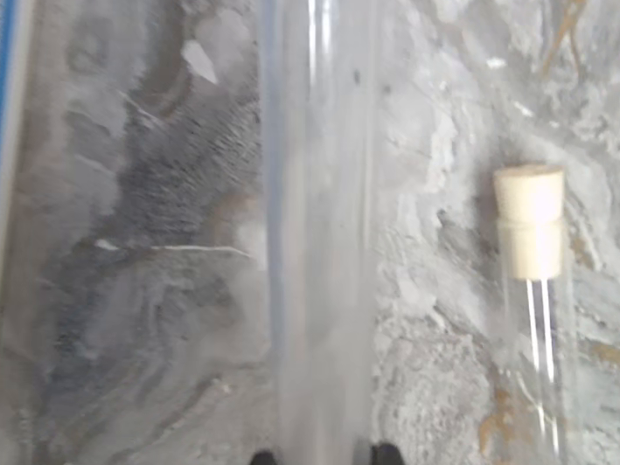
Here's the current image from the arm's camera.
Input: Compute the depth of the spot at pixel x=549, y=77 in camera coordinates.
(a) 13.0 centimetres
(b) 8.9 centimetres
Output: a
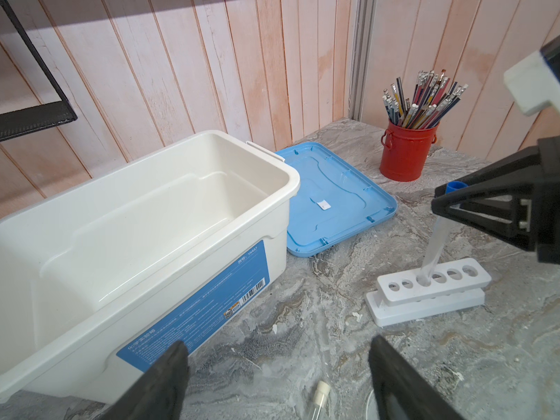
Input: Compute the depth of the spot at pixel x=21, y=67 in camera coordinates.
(a) 21.6 centimetres
(b) 51.1 centimetres
(c) 33.2 centimetres
(d) 78.7 centimetres
Output: c
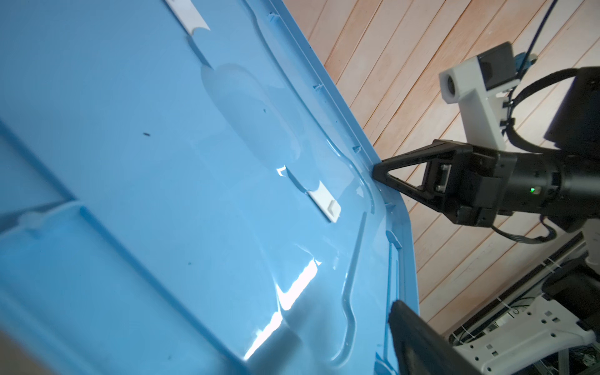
Input: Compute the depth of the spot at pixel x=393, y=148 in camera coordinates.
(a) 63.2 centimetres
(b) 40.1 centimetres
(c) 25.5 centimetres
Output: a
